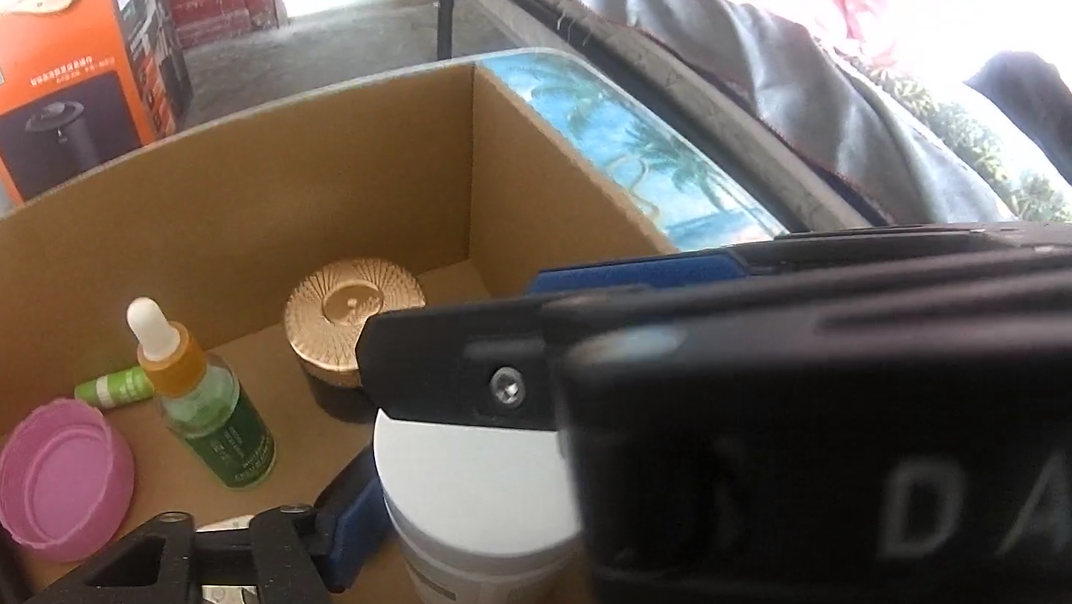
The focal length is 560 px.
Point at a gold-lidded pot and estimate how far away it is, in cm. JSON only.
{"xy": [327, 310], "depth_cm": 20.3}
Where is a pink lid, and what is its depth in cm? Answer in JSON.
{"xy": [67, 472], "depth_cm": 18.4}
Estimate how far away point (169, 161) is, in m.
0.167
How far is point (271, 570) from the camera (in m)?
0.077
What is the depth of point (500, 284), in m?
0.251
